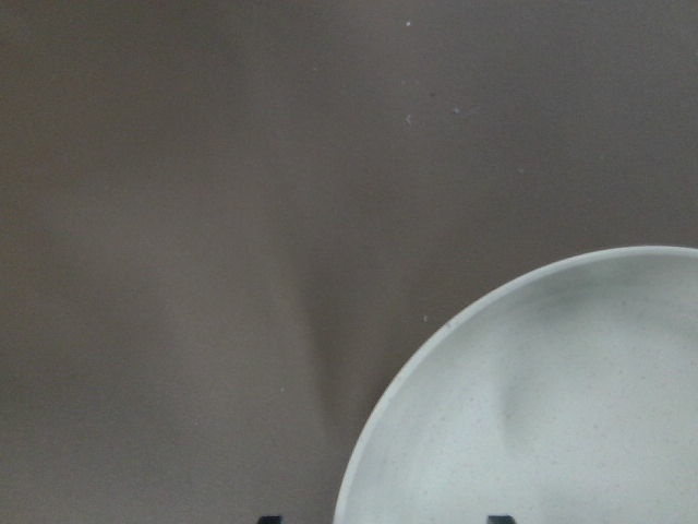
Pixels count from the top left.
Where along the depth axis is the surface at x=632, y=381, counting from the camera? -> 18.0 centimetres
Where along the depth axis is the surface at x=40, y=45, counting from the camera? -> 17.7 centimetres
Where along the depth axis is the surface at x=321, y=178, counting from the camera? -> 18.1 centimetres
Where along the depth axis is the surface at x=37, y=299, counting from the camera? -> 17.8 centimetres
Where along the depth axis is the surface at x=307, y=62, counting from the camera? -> 18.1 centimetres
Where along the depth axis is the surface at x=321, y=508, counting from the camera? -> 18.2 centimetres
